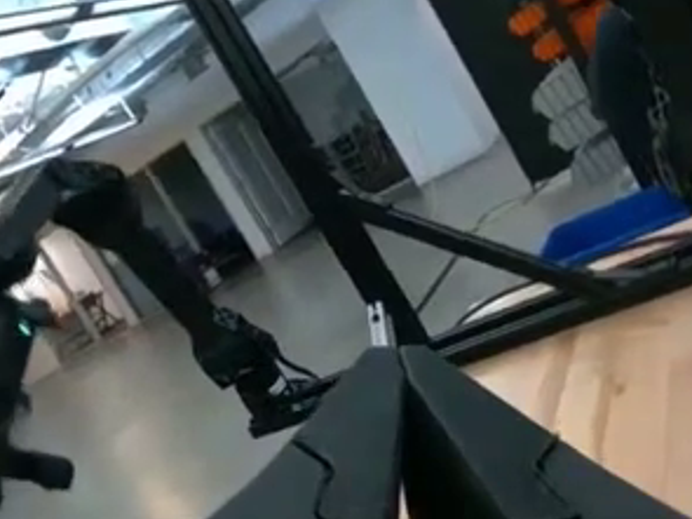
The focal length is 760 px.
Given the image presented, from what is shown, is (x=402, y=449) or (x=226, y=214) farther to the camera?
(x=226, y=214)

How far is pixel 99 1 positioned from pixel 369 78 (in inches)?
79.66

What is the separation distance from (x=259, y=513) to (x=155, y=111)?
19.829 ft

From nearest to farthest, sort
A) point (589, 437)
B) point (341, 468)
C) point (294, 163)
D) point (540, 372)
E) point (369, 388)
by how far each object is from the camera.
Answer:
point (341, 468)
point (369, 388)
point (589, 437)
point (540, 372)
point (294, 163)

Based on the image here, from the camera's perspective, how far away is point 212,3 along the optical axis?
2.683ft

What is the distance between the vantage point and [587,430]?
2.014 feet

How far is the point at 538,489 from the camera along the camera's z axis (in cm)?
6.5

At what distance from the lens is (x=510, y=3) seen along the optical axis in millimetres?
2826

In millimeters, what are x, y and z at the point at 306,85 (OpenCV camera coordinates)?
(-320, -1354, 5883)

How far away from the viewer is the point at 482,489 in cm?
6.6

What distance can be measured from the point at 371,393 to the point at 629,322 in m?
0.713

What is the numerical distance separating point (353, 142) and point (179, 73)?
4.717 ft

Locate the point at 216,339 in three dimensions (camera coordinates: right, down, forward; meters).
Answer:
(-0.174, 0.106, 1.006)

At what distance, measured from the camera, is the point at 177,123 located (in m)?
5.821

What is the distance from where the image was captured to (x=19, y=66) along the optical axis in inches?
213.10

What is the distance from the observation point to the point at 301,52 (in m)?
5.817

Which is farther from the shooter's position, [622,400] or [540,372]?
[540,372]

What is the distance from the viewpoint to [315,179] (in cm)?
85.5

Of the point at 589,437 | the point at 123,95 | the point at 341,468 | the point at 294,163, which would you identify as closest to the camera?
the point at 341,468

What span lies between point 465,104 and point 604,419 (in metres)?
5.135

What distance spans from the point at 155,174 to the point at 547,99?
3722mm

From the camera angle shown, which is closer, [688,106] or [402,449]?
[402,449]

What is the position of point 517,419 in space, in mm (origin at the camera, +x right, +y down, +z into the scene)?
(18, 17, 79)
